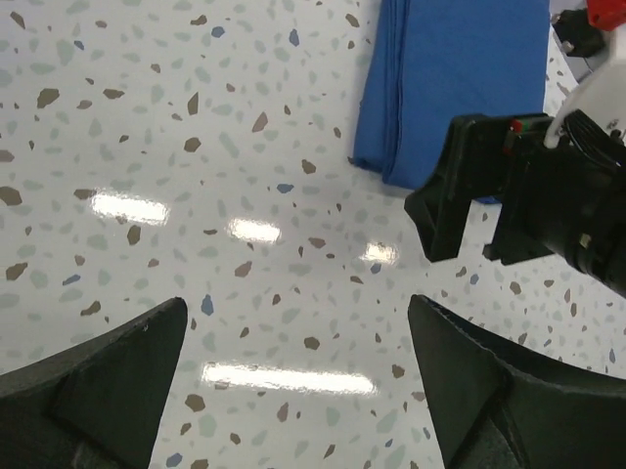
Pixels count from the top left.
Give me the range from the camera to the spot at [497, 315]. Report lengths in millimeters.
515 mm.
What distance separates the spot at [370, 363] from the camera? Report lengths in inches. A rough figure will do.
The spot at [370, 363] sits about 18 in away.
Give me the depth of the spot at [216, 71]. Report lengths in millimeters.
Approximately 423 mm.
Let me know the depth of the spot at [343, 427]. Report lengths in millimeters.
That's 437 mm.
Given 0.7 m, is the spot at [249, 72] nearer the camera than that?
yes
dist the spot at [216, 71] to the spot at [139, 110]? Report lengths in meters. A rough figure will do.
I get 0.09 m.
